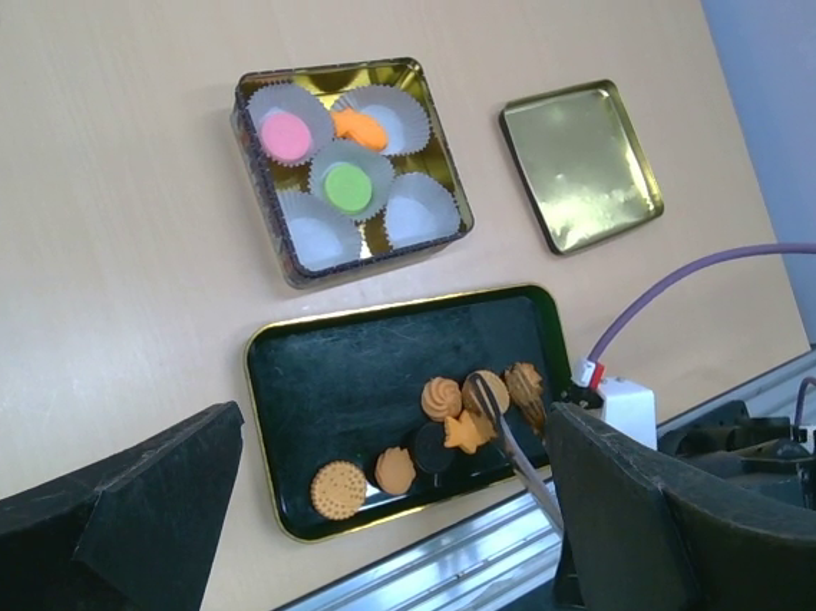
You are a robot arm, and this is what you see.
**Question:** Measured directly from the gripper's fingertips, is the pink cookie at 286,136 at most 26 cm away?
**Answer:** nope

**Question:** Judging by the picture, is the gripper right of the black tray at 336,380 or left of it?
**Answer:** right

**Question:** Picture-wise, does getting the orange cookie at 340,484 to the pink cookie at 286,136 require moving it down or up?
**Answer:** up

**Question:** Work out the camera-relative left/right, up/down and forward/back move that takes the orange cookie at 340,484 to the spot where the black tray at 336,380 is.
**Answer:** left 0.6 cm; up 8.6 cm; forward 2.0 cm

